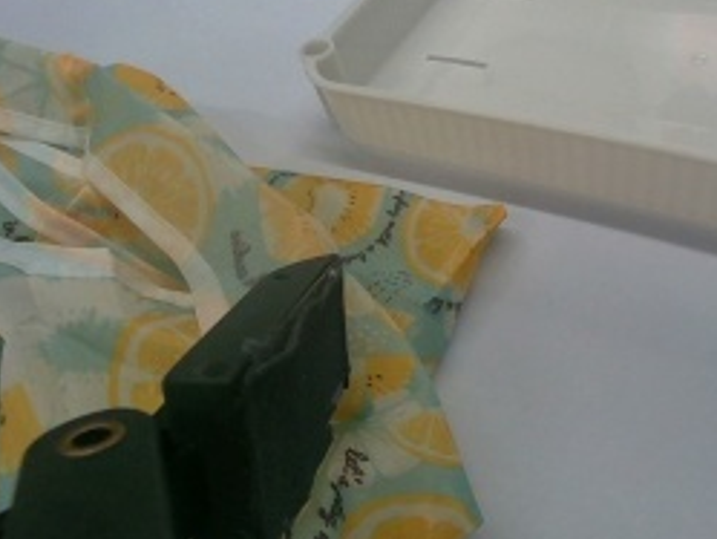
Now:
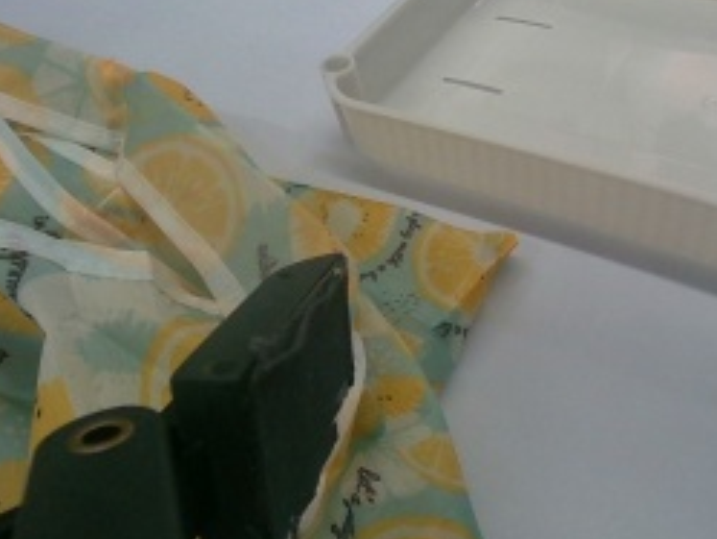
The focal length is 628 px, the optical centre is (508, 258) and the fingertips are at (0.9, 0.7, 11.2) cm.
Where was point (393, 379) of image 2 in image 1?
[382, 357]
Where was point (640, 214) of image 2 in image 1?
[631, 177]
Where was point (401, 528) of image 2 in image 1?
[393, 507]
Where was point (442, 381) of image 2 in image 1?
[433, 358]
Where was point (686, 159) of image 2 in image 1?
[677, 119]
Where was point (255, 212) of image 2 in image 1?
[225, 198]
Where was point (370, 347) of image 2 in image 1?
[356, 327]
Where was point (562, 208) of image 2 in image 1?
[552, 176]
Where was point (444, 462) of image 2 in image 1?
[437, 438]
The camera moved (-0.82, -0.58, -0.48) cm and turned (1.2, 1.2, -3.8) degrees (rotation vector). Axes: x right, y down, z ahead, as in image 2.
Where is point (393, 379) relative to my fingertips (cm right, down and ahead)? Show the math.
In image 1: (382, 357)
Lens distortion: small
Without the rotation = (382, 357) rotated by (-1.2, -1.2, 3.8) degrees = (361, 362)
Disparity in x = 361 − 393 = -32 px
Pixels from centre = 361 − 508 = -147 px
Depth = (focal length × move right − pixels from centre × move ahead) ÷ disparity = (628 × (-0.82) − (-147) × (-0.48)) ÷ (-32) = (-514.96 − 70.56) ÷ (-32) = -585.52 ÷ (-32) = 18.3 cm
Right of the camera = (x − centre x) × depth ÷ focal length = (393 − 508) × 18.3 ÷ 628 = -3.4 cm
Down from the camera = (y − centre y) × depth ÷ focal length = (379 − 258) × 18.3 ÷ 628 = 3.5 cm
Offset = (right, down, depth) − fingertips = (-3.4, 3.5, 18.3) − (0.9, 0.7, 11.2) = (-4.3, 2.8, 7.1) cm
Between the fingers? no
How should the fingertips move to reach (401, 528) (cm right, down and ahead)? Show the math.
In image 1: (393, 507)
Lens distortion: small
Without the rotation = (393, 507) rotated by (-1.2, -1.2, 3.8) degrees = (361, 515)
Disparity in x = 361 − 401 = -40 px
Pixels from centre = 361 − 508 = -147 px
Depth = (focal length × move right − pixels from centre × move ahead) ÷ disparity = (628 × (-0.82) − (-147) × (-0.48)) ÷ (-40) = (-514.96 − 70.56) ÷ (-40) = -585.52 ÷ (-40) = 14.6 cm
Right of the camera = (x − centre x) × depth ÷ focal length = (401 − 508) × 14.6 ÷ 628 = -2.5 cm
Down from the camera = (y − centre y) × depth ÷ focal length = (528 − 258) × 14.6 ÷ 628 = 6.3 cm
Offset = (right, down, depth) − fingertips = (-2.5, 6.3, 14.6) − (0.9, 0.7, 11.2) = (-3.4, 5.6, 3.4) cm
Between the fingers? no
